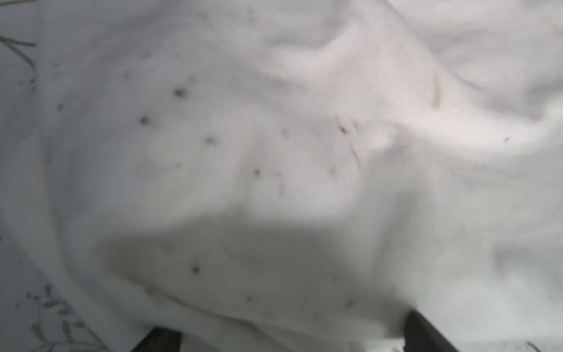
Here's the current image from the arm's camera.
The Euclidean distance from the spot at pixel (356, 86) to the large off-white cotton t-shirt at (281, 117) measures 3.3 cm.
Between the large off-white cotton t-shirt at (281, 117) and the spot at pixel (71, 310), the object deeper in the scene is the spot at pixel (71, 310).
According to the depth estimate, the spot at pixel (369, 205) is 9.1 cm from the camera.
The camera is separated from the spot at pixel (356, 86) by 9.8 cm.
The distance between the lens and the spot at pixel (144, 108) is 7.3 cm.
